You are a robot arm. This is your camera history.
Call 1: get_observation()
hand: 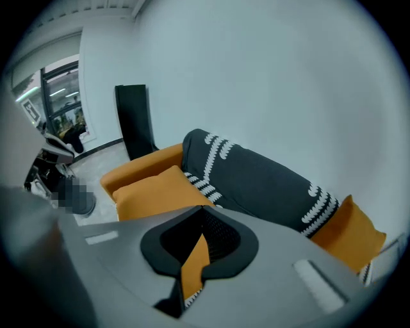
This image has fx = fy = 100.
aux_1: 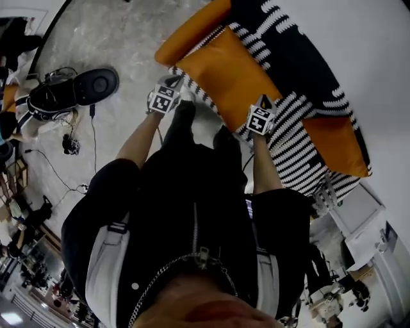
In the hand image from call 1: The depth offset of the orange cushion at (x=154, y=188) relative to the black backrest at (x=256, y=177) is -7.1 cm.
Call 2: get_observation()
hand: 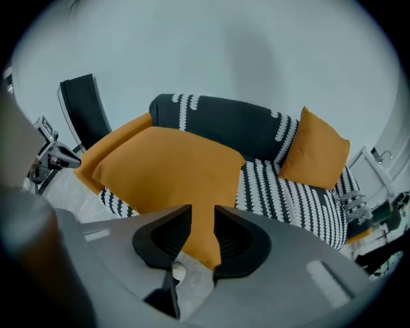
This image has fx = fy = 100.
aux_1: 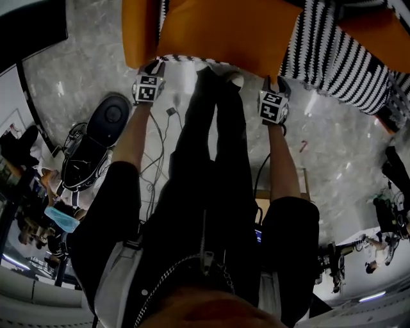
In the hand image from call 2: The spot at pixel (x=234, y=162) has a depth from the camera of 33.7 cm.
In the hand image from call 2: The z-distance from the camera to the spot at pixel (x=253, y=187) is 43.5 cm.
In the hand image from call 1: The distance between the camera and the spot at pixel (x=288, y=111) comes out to 30.0 cm.
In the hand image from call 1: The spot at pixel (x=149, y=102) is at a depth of 100.0 cm.
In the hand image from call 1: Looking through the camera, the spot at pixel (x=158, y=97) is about 85.5 cm away.
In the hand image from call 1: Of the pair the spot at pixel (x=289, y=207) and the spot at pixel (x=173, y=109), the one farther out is the spot at pixel (x=173, y=109).
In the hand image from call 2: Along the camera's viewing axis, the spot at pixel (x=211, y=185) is 25.9 cm out.
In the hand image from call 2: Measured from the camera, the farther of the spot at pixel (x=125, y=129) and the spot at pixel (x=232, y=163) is the spot at pixel (x=125, y=129).
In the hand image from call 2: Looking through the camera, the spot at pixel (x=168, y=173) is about 25.4 cm away.
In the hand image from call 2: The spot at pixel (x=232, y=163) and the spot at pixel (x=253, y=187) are 21.0 cm apart.
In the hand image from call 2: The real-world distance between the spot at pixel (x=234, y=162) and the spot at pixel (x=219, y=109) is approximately 32.6 cm.
